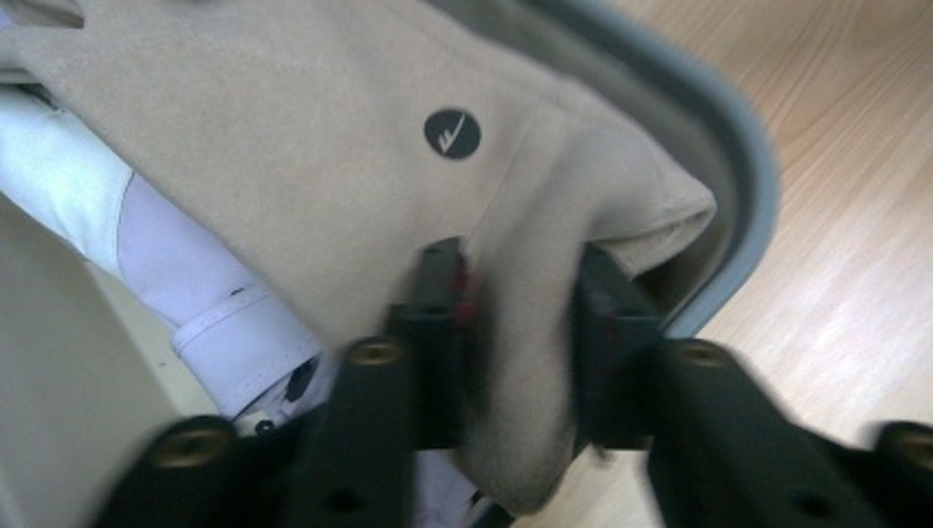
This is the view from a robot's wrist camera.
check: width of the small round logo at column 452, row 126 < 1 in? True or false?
True
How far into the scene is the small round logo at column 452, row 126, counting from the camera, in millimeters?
It's roughly 119 mm from the lens.
